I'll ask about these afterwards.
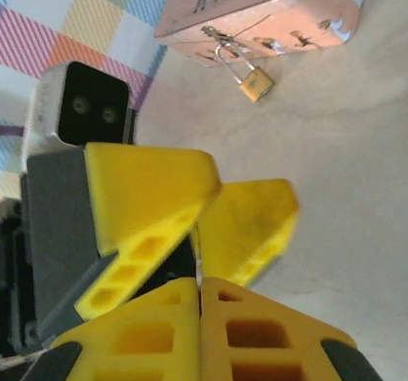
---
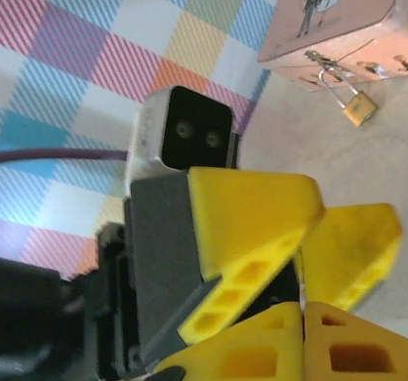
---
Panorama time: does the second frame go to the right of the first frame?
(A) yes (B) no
(B)
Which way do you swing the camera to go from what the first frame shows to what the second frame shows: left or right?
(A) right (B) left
(B)
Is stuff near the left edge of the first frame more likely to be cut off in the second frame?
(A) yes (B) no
(B)
